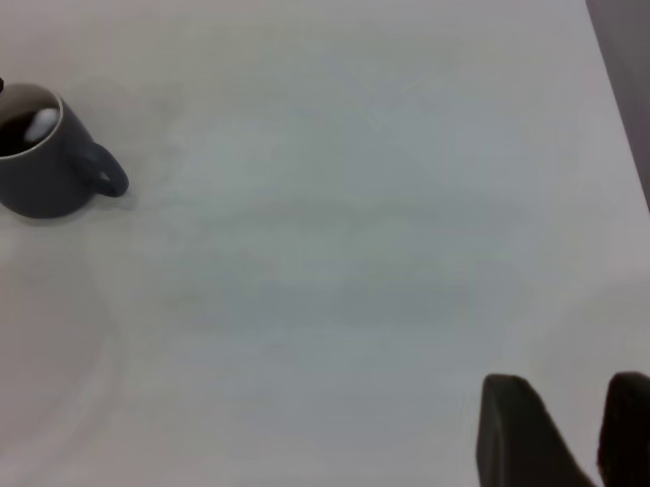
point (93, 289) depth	52cm
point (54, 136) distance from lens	50cm
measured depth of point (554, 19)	69cm
